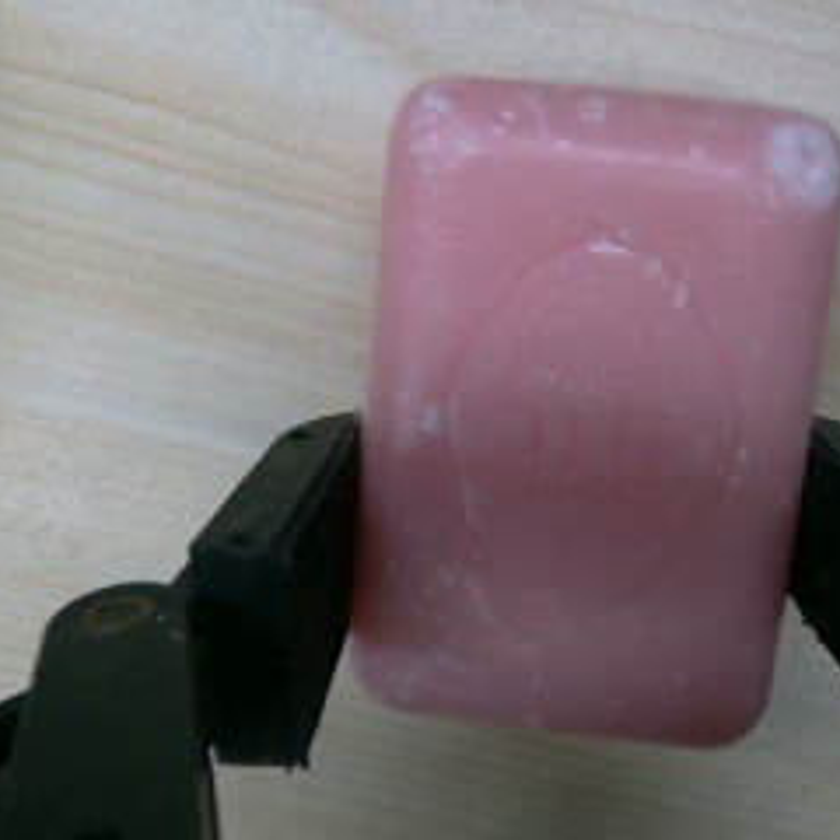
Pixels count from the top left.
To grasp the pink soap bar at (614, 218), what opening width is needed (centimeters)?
about 4.7 cm
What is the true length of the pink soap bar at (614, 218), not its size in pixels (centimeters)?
about 6.8 cm
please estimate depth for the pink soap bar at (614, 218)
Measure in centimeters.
about 7.5 cm
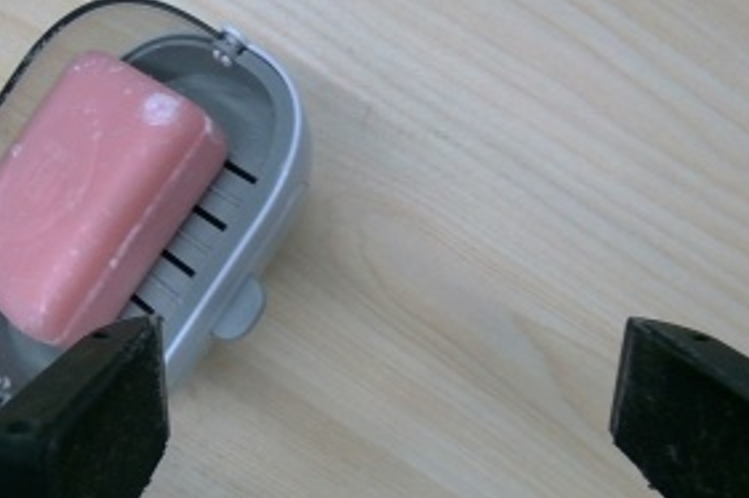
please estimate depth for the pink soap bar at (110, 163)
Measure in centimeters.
about 15.6 cm
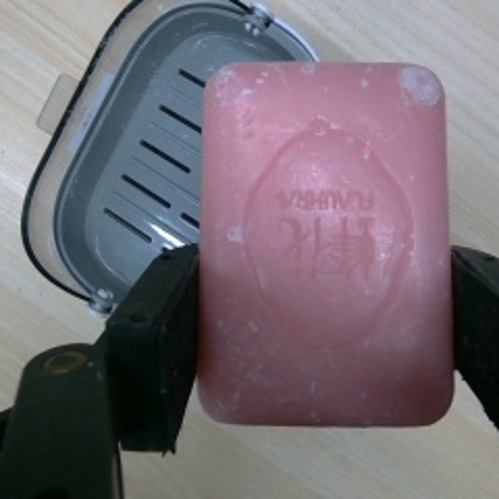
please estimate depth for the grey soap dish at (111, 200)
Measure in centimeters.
about 18.9 cm
